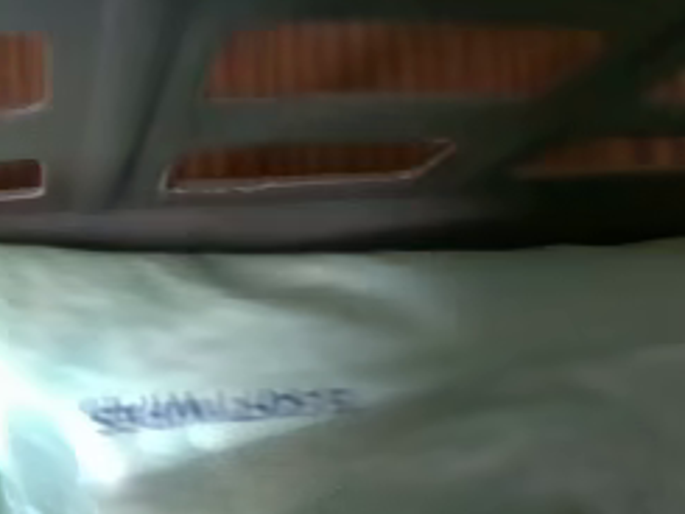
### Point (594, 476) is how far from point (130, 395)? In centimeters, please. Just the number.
5.1

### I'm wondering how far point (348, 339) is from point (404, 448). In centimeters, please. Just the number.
1.2

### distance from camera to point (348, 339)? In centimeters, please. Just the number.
9.2

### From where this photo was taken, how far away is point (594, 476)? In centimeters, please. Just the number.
9.9

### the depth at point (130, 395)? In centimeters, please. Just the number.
8.3

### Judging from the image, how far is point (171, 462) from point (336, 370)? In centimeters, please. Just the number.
1.9

